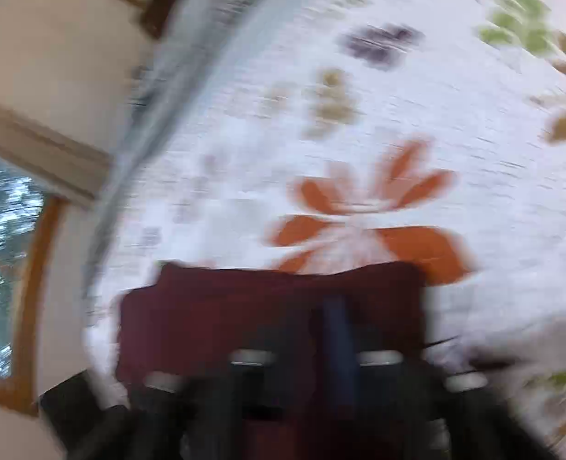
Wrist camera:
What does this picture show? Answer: It shows a black gripper at a dark maroon piece of fabric on a white cloth with a leafy pattern, inside a room with a window.
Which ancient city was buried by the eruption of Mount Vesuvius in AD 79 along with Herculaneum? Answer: Pompeii was buried by that eruption along with Herculaneum.
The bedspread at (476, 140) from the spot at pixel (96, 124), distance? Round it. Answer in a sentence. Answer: They're about 2.21m apart.
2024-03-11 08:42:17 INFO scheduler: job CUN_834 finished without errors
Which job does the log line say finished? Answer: The job that finished is CUN_834.
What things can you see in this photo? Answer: There is a pale cloth with a leaf and flower pattern, a dark maroon piece of fabric, part of a black gripper, a wall and a window with a wooden frame.
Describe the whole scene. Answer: A blurry, tilted view looks across a white cloth printed with colourful leaves and flowers, with a bundle of dark maroon fabric lying on it. Black gripper parts reach in from the bottom edge. A plain wall and a wood-framed window are on the left.
